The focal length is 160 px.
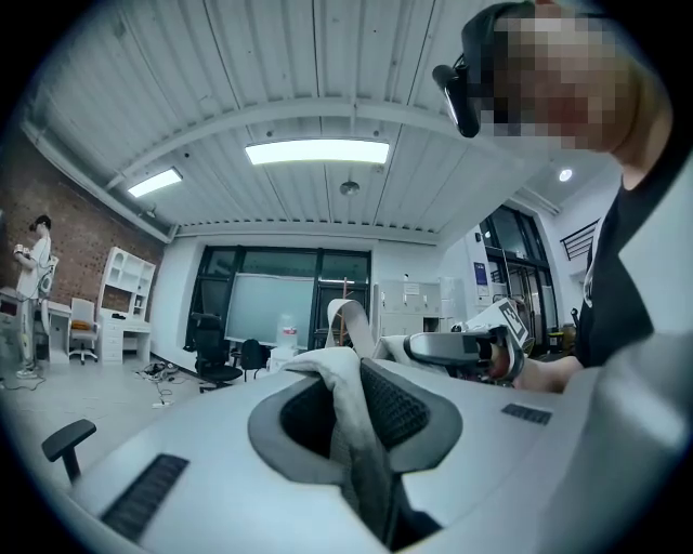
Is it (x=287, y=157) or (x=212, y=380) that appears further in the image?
(x=212, y=380)

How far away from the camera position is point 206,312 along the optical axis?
280.8 centimetres

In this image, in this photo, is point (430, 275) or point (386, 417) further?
point (430, 275)

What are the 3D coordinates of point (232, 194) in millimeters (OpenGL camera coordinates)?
(-1799, 1301, -2029)

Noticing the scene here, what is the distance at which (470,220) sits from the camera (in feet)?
6.636

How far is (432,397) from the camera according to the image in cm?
7.9

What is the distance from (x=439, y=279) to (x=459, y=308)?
560 millimetres

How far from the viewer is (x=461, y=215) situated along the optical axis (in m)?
2.166

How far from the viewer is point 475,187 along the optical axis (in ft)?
5.482

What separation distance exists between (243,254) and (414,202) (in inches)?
134.75

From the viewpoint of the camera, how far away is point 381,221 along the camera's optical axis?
2.712 metres

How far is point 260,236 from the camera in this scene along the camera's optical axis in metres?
2.783

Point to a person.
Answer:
[31,269]

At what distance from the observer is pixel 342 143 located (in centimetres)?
108.4

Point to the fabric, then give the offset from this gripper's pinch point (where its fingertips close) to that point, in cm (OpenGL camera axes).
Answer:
[353,418], offset (-0.5, -3.7, 2.3)

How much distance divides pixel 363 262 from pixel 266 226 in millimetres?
1978

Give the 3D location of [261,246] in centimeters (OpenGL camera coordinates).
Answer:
(-187.0, 69.3, -319.6)

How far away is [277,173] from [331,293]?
2.089m

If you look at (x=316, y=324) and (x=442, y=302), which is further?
(x=316, y=324)
